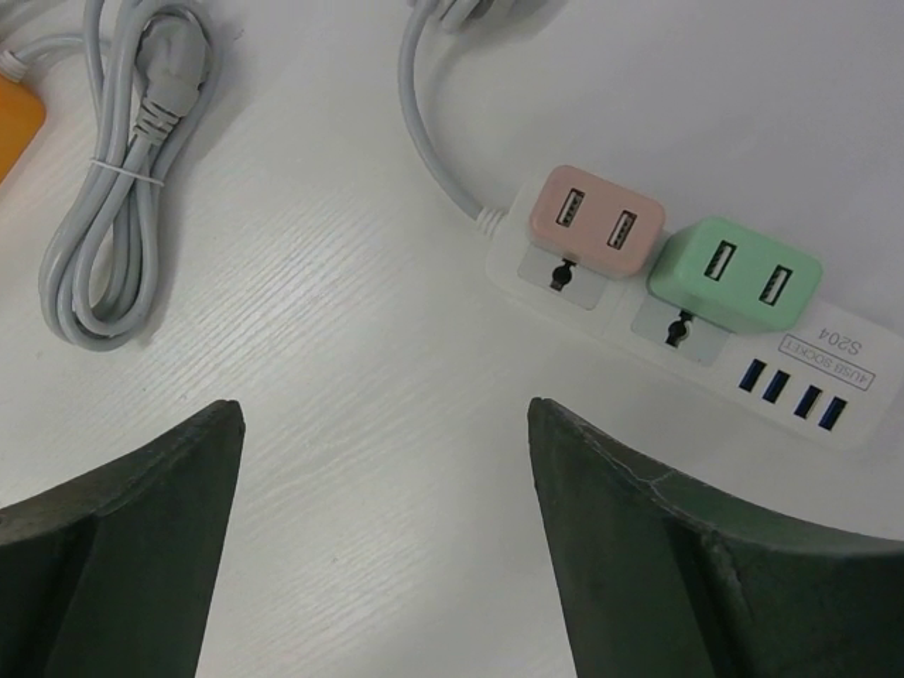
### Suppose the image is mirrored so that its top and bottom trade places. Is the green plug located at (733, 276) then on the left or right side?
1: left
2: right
2

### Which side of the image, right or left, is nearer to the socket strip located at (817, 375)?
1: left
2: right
2

